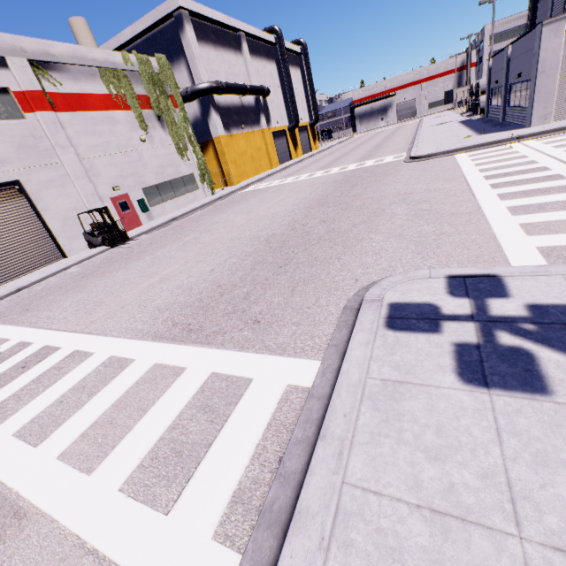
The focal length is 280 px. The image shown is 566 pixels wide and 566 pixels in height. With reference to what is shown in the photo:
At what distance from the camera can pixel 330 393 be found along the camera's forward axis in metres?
3.66

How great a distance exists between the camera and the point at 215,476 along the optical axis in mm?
3158

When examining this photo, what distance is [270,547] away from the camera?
2.41m

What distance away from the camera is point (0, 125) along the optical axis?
14.1 metres

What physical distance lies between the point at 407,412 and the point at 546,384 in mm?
1408

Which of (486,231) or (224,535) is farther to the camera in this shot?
(486,231)

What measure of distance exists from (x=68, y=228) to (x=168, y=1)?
22.2 meters

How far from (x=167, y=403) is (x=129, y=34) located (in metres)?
36.2

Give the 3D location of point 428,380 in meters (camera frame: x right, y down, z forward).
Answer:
(1.67, 1.12, 3.25)

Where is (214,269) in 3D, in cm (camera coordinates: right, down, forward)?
(-224, -45, 926)

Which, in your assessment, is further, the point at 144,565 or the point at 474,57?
the point at 474,57

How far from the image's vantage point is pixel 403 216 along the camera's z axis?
923 centimetres

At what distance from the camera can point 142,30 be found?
85.9ft

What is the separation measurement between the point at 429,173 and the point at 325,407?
13953mm

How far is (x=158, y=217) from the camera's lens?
72.8 ft

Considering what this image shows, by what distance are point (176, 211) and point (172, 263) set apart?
13772mm

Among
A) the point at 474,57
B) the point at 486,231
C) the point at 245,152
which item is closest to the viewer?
the point at 486,231

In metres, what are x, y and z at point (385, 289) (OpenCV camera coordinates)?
(1.85, 0.12, 5.11)

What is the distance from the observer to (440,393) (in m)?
3.07

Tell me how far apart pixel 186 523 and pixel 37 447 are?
304 centimetres

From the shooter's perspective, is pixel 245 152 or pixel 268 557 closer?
pixel 268 557

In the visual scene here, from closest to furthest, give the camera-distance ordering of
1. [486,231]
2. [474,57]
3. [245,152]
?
[486,231] < [245,152] < [474,57]

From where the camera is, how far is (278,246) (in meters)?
9.71
